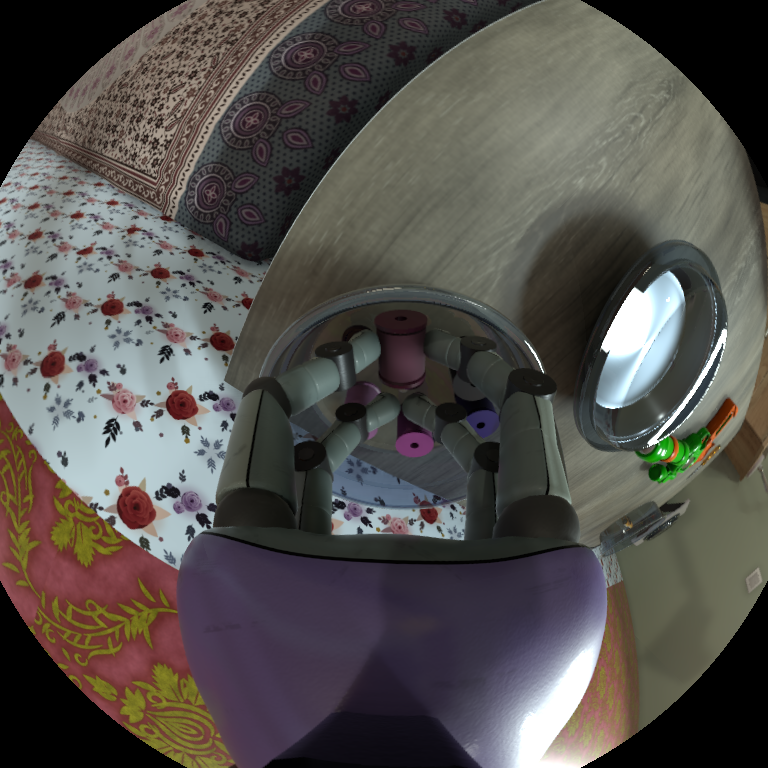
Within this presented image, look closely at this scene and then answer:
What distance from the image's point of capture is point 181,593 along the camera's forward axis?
23mm

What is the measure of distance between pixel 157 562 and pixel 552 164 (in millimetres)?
325

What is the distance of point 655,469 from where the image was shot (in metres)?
0.222

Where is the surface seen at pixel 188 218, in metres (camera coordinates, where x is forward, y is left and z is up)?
(0.290, 0.334, 0.282)

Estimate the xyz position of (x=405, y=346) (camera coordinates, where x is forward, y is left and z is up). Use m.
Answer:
(0.115, -0.010, 0.017)

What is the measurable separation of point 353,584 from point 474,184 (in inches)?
6.20

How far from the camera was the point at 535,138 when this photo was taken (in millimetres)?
77

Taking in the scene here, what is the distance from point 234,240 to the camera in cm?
31.9

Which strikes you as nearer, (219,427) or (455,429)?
(455,429)

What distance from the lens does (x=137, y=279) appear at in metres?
0.190

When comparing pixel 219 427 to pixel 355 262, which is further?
pixel 219 427

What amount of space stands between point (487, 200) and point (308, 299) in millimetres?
118

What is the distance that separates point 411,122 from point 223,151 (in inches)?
14.65

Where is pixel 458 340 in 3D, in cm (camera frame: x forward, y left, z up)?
(10.8, -3.2, 1.9)

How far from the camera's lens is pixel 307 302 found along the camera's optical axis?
14.8 centimetres

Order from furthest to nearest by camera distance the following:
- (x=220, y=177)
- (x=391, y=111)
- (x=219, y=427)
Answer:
1. (x=220, y=177)
2. (x=219, y=427)
3. (x=391, y=111)

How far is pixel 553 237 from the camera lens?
0.111 m

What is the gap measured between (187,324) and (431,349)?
0.254m

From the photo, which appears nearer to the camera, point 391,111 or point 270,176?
point 391,111

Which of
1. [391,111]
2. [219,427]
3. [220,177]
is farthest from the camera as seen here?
[220,177]

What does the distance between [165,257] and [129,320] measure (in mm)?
147

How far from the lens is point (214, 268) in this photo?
0.979 ft

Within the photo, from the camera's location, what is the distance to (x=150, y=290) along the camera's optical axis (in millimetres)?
198
